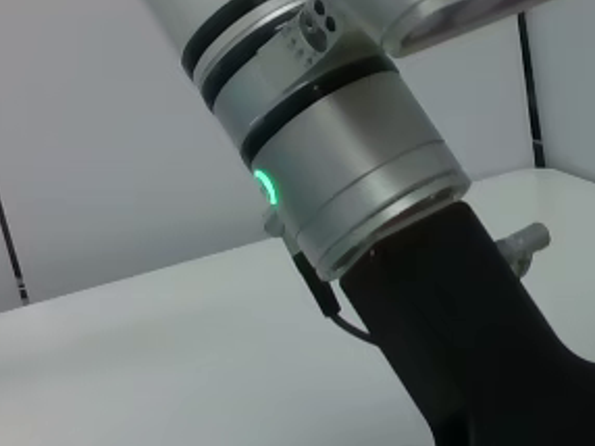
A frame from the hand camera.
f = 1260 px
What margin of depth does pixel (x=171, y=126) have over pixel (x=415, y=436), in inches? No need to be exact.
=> Roughly 13 inches
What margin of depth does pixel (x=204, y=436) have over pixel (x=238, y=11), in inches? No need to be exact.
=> Roughly 10 inches
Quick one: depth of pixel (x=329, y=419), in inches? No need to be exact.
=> Roughly 25 inches
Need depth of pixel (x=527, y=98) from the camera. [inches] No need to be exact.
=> Roughly 39 inches
